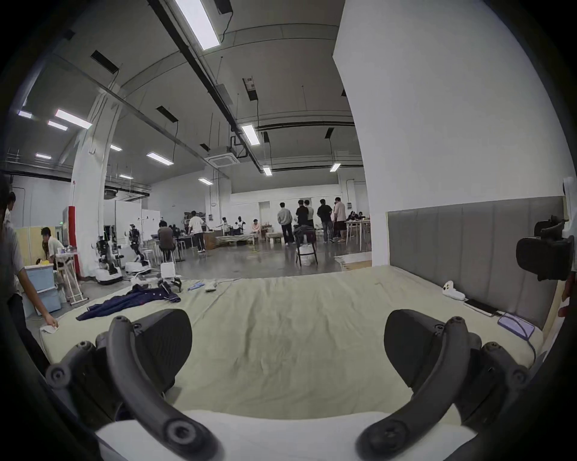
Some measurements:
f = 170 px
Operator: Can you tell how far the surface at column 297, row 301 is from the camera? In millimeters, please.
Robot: Close to 721 mm.
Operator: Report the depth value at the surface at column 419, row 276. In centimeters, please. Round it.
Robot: The depth is 75 cm.
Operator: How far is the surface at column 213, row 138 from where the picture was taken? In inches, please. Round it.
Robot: 248 in from the camera.
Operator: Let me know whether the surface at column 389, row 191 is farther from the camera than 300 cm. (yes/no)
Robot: No
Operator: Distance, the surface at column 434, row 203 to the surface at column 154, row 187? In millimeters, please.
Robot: Around 11243 mm, point to point.
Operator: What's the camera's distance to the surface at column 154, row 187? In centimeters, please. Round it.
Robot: Looks like 766 cm.
